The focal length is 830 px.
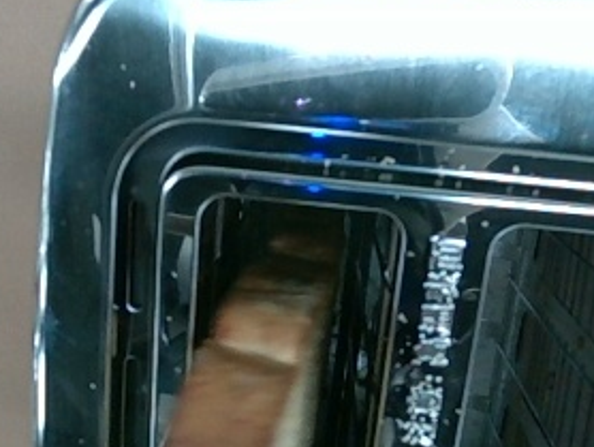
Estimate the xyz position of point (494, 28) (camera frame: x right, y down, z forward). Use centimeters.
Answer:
(3.1, -3.1, 13.7)

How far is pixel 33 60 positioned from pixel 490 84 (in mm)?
233

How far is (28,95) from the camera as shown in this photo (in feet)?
1.071

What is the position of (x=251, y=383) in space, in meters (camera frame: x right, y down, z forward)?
(-0.008, 0.027, 0.139)

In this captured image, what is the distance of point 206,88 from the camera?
0.141 metres

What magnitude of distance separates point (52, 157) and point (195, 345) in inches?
1.69

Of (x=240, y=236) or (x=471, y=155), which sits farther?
(x=240, y=236)

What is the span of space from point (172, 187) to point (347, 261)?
0.040 meters

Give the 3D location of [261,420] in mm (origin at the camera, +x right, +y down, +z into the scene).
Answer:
(-6, 32, 134)

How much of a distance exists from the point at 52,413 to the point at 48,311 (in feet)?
0.068

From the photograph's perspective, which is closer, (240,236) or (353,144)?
(353,144)

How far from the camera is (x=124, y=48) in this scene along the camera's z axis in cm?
14.1

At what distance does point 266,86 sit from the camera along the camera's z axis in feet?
0.460

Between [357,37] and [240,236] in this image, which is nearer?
[357,37]

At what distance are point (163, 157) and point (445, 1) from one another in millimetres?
53

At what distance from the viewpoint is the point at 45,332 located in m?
0.154

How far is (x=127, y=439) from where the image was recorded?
6.14 inches

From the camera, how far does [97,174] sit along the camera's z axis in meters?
0.146

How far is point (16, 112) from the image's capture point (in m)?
0.328

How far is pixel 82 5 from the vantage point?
5.66 inches

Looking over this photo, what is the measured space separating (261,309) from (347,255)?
0.070 feet
